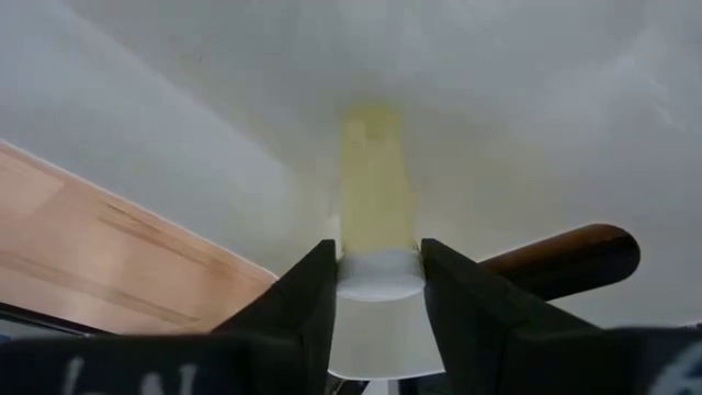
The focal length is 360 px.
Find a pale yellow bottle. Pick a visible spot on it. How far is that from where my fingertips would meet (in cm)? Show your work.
Where the fingertips would meet: at (385, 256), depth ≈ 10.9 cm
Pale yellow bottle: at (381, 275), depth ≈ 9.3 cm
Forward = object depth − fingertip depth = 9.3 − 10.9 = -1.6 cm
Right of the fingertips ≈ -0.3 cm
Down from the fingertips ≈ 0.2 cm
Straight-line distance = √(forward² + right² + down²) = √((-1.6)² + (-0.3)² + 0.2²) = 1.6 cm
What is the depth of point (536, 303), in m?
0.069
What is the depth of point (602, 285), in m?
0.203
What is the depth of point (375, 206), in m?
0.106
